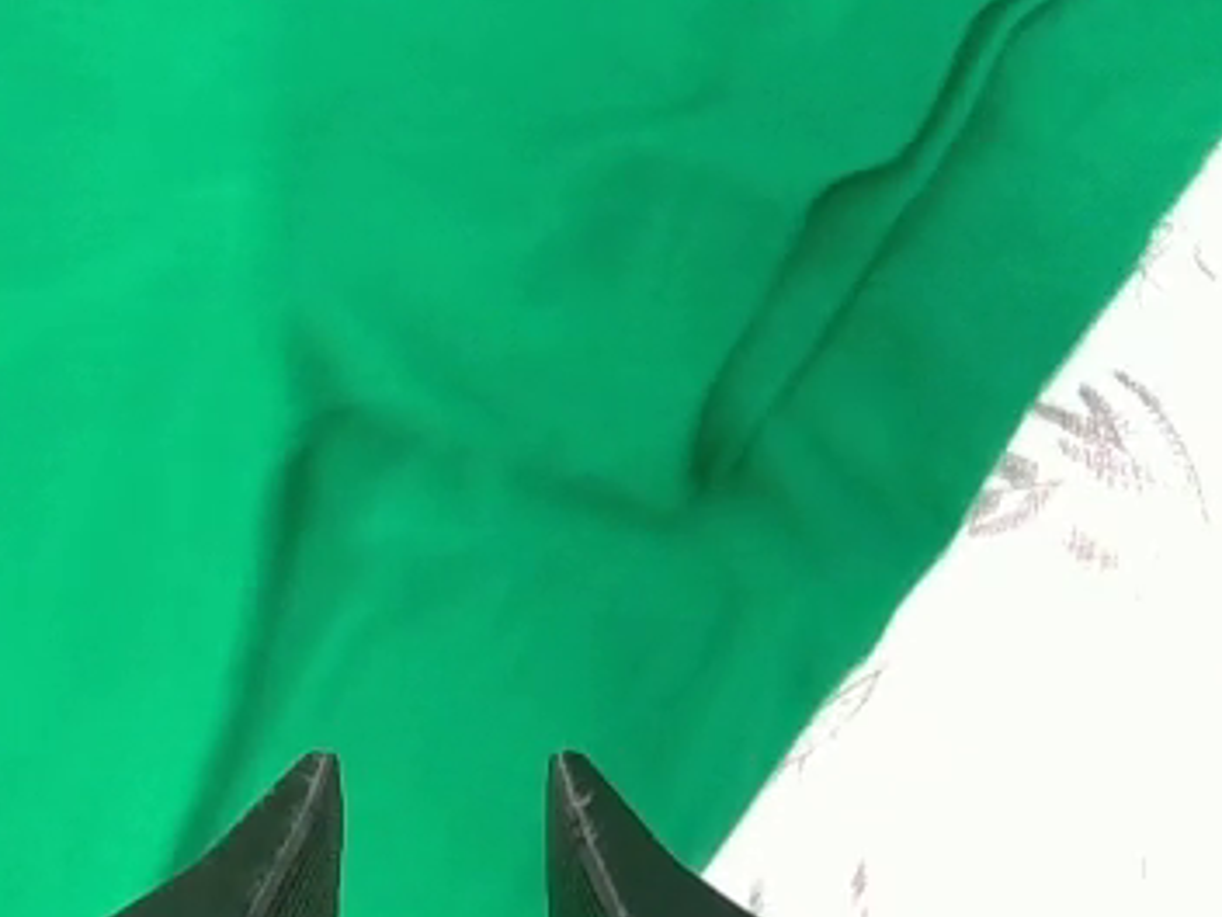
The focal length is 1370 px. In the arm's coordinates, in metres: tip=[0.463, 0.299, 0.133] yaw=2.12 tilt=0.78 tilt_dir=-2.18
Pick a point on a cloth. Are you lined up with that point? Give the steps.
Cloth: at (470, 241)
Spot straight below the gripper: (657, 621)
Error right in the image ≈ -0.034 m
Error up in the image ≈ 0.065 m
Image right, in the arm's axes = (cos(yaw), sin(yaw)) = (cos(2.12), sin(2.12)) = (-0.522, 0.853)
Image up, in the arm's axes = (-sin(yaw), cos(yaw)) = (-0.853, -0.522)
Move = error right * image right + error up * image up = -0.034 * (-0.522, 0.853) + 0.065 * (-0.853, -0.522) = (-0.038, -0.063) m
New position = tip + move = (0.463, 0.299) + (-0.038, -0.063) = (0.425, 0.236) m
Distance to move = sqrt((-0.038)^2 + (-0.063)^2) = 0.074 m
Lined up (within 0.02 m)? 0.074 >= 0.02, so no
